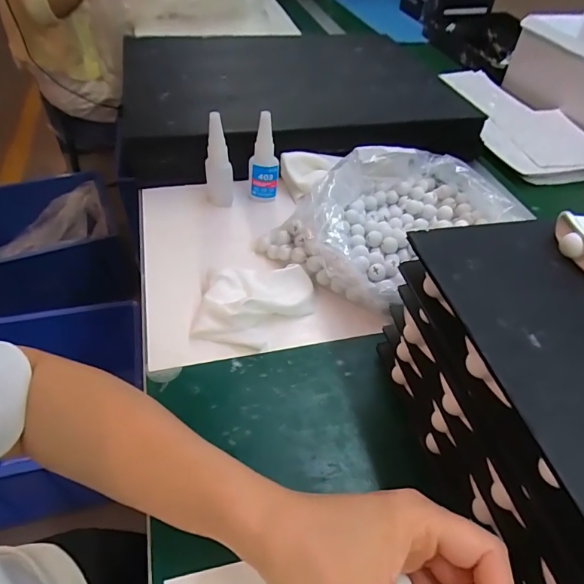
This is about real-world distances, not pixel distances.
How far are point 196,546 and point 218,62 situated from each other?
582 millimetres

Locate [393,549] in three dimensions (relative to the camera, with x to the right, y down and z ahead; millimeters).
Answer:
(46, 118, 197)

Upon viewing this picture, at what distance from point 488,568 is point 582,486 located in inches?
2.16

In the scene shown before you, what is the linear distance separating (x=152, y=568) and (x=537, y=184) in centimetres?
64.6

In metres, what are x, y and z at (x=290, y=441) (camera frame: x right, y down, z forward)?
(-0.001, 0.113, 0.326)

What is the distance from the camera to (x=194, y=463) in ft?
0.77

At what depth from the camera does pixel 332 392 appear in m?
0.36

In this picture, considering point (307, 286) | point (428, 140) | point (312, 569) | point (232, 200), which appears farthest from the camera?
point (428, 140)

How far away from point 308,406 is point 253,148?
31.0 cm

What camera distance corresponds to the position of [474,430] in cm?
28.2

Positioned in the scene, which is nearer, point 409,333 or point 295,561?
point 295,561

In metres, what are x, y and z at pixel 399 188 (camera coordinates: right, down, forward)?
(0.127, -0.123, 0.511)

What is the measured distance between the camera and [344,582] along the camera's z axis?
0.620 ft

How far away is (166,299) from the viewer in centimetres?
58.9

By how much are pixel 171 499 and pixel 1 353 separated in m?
0.16

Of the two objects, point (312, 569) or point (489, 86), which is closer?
point (312, 569)

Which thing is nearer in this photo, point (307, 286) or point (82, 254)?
point (307, 286)

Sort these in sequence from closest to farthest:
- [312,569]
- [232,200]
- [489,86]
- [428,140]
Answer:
[312,569] < [232,200] < [428,140] < [489,86]

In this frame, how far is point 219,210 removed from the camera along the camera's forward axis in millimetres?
511

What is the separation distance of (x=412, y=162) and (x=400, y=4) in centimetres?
95.9

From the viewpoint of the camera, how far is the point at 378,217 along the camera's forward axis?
1.592 feet

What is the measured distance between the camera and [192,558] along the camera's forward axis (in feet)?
0.88

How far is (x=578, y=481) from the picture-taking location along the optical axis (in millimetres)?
183
